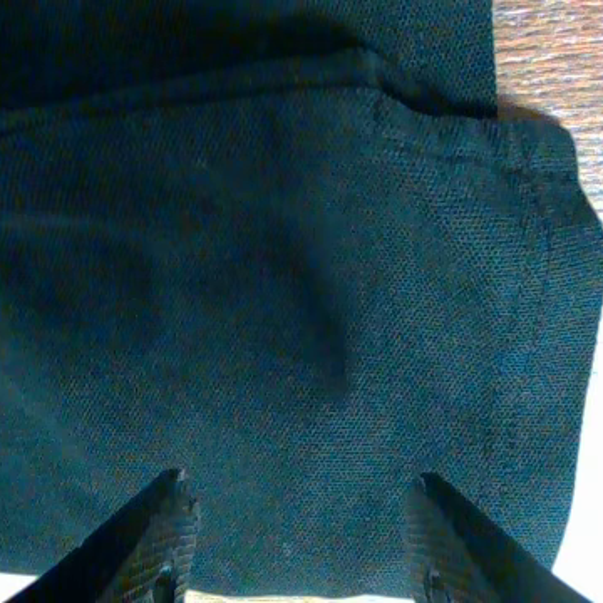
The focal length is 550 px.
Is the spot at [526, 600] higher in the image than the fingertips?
No.
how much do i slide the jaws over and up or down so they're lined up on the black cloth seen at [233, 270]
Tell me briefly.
Approximately 1.5 centimetres to the left and 2.4 centimetres up.
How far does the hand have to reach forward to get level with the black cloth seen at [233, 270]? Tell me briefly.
4.7 centimetres more.
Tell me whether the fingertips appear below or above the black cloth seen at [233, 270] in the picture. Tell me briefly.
The fingertips appear below the black cloth seen at [233, 270] in the picture.
